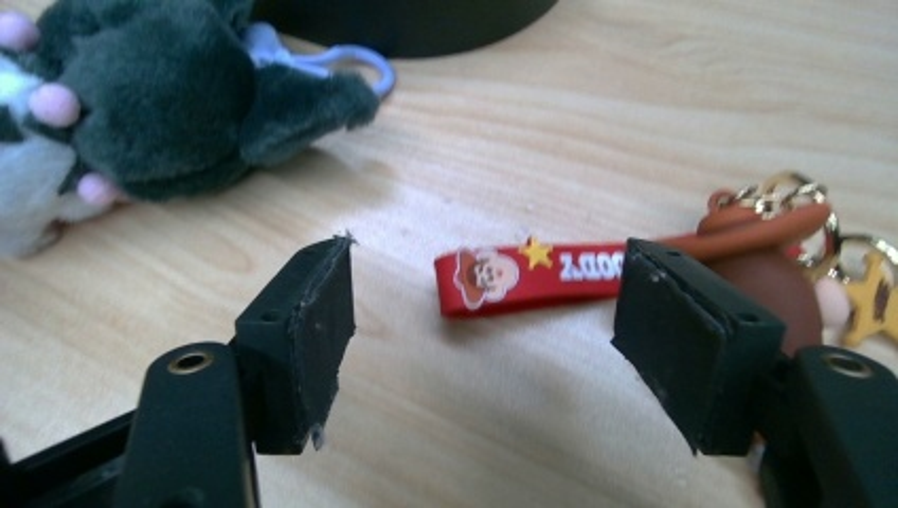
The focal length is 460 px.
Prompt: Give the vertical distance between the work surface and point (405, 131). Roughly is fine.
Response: 0.00 metres

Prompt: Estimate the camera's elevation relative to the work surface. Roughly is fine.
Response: 0.13 metres

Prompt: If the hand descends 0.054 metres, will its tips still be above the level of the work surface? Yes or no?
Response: no

